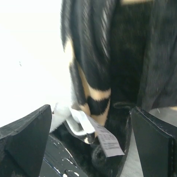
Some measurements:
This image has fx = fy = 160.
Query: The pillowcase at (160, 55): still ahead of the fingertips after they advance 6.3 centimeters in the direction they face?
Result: no
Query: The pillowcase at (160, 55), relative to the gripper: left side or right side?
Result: right
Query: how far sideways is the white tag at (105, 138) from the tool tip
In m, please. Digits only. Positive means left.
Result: -0.016
